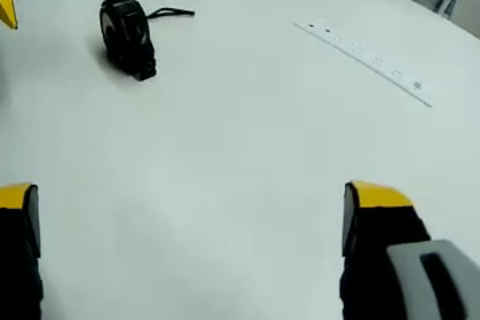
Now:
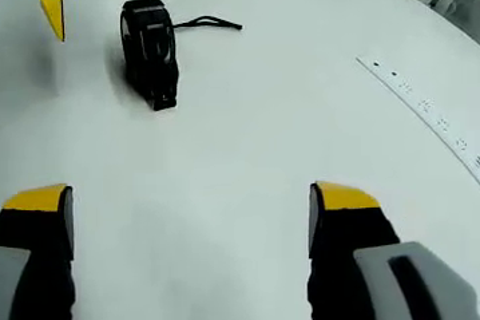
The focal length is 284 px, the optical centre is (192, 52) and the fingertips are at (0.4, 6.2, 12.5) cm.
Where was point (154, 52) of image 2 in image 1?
[135, 34]
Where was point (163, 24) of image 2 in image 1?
[138, 12]
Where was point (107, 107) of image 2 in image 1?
[98, 88]
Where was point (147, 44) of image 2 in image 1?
[129, 29]
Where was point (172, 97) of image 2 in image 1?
[153, 67]
